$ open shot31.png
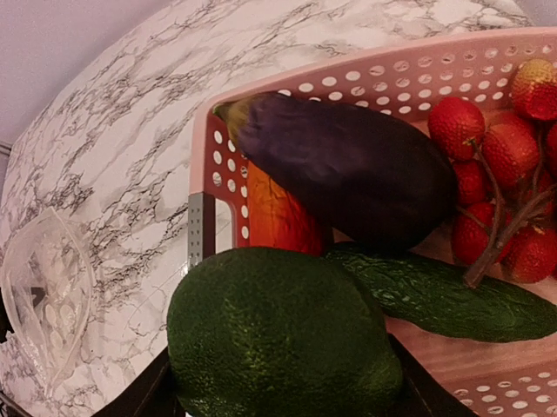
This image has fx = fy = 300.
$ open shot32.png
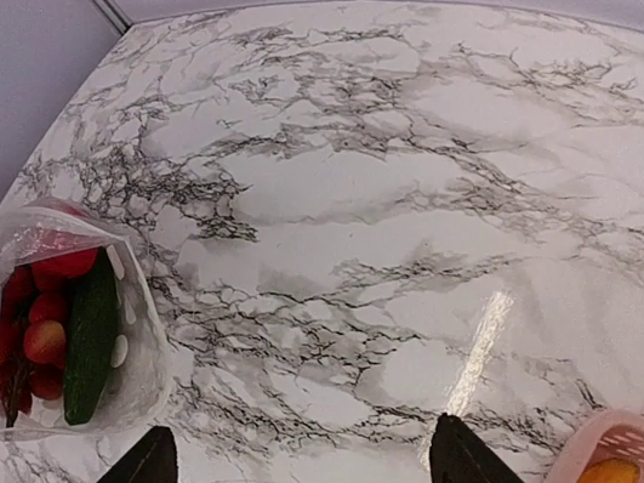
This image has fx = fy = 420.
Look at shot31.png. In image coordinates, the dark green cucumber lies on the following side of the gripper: right.
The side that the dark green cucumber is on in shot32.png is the left.
